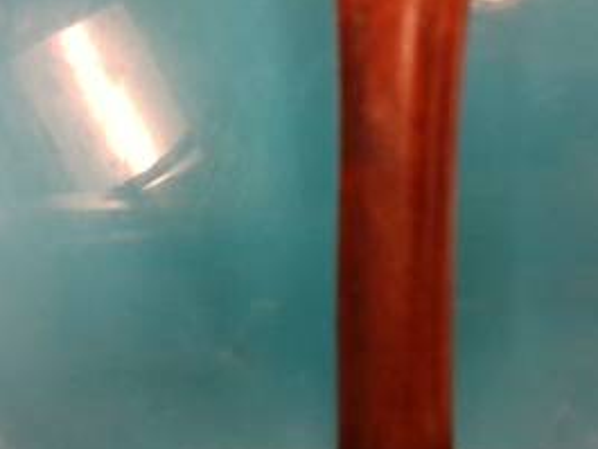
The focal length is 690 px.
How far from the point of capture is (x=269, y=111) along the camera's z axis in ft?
0.257

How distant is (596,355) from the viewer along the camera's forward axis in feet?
0.274

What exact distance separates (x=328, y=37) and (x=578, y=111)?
1.17 inches

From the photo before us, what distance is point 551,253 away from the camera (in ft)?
0.264

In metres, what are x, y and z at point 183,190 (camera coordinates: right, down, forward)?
(-0.013, -0.004, 0.080)

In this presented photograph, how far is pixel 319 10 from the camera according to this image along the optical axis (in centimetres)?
7.7

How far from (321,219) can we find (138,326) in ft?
0.082

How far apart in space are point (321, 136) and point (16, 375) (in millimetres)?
45

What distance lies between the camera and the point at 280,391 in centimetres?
8.4

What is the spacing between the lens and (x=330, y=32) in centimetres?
7.7

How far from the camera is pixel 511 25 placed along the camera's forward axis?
7.6 centimetres

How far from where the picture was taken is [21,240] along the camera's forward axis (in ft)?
0.266

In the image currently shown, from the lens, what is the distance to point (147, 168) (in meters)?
0.080

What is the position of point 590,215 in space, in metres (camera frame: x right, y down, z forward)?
(0.034, -0.001, 0.080)

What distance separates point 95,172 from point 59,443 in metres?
0.033

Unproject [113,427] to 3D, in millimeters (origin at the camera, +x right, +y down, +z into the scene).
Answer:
(-22, 24, 85)
